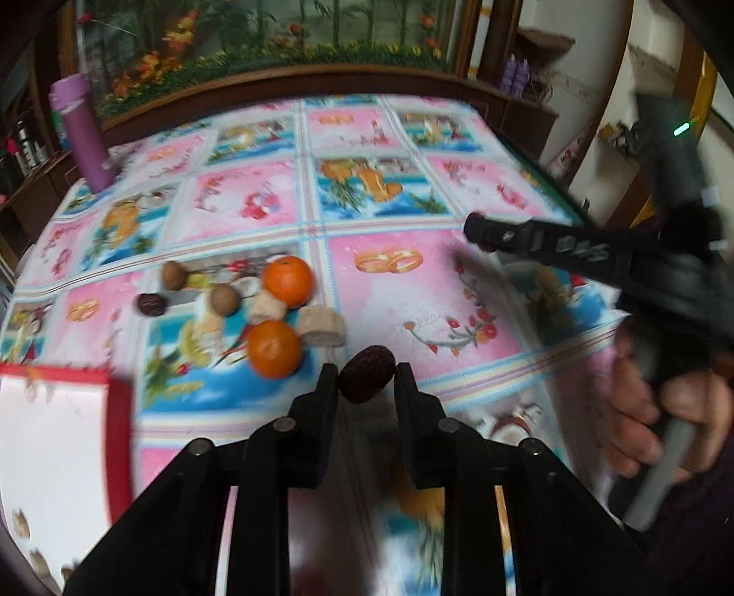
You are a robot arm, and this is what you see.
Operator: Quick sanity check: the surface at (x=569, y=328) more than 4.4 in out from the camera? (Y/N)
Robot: Y
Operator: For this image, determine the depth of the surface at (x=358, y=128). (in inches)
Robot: 14.1
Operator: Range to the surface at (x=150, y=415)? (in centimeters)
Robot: 13.0
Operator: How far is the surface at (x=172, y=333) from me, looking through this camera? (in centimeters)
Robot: 16.5
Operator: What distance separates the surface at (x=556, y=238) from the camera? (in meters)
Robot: 0.086
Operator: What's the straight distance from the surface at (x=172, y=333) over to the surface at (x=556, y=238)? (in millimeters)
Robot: 226
